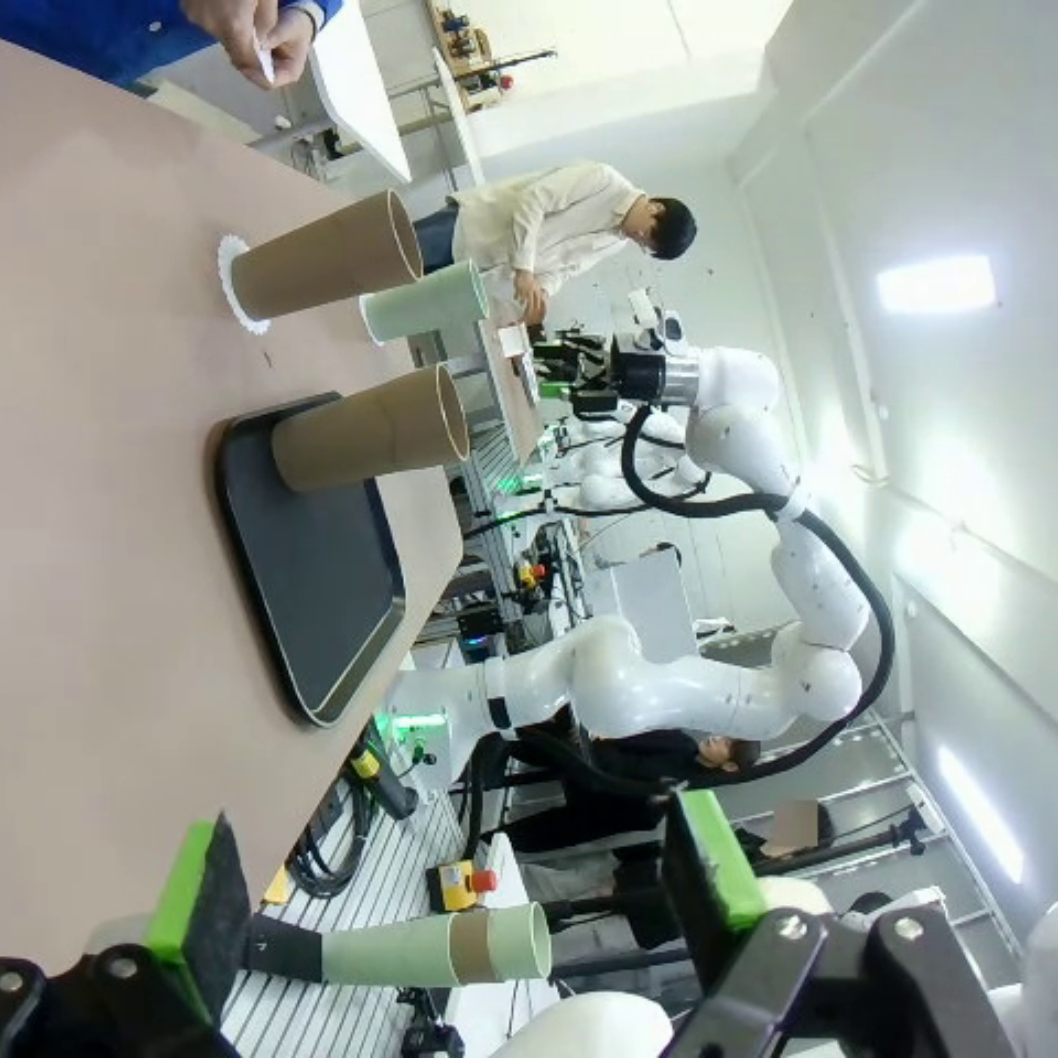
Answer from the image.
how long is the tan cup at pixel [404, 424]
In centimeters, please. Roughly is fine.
17
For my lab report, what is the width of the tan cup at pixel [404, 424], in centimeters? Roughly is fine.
7
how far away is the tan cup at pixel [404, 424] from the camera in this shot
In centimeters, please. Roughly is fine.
64
